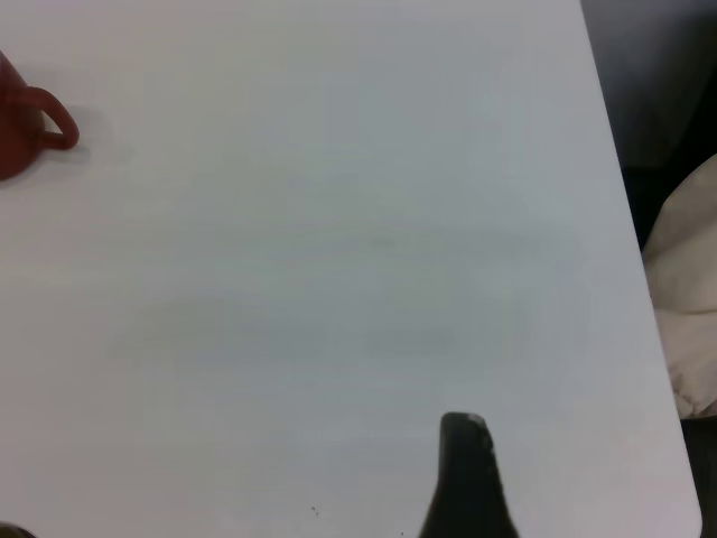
Which is nearer to the camera, would you say: the white table located at (337,281) or the pale crumpled cloth located at (686,303)?
Answer:
the white table
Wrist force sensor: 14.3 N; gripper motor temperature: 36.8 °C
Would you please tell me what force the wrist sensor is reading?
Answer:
It reads 14.3 N.
From where this photo was taken, how far away is point (639,202)?
Answer:
approx. 826 mm
Which one is deeper in the image, point (688,58) or point (704,340)?
Answer:
point (688,58)
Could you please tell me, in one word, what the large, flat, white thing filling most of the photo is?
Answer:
Table
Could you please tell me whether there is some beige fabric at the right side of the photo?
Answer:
Yes, there is some beige fabric at the right side.
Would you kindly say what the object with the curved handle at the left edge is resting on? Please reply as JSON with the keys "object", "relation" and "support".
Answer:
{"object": "red mug", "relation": "on", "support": "white table"}
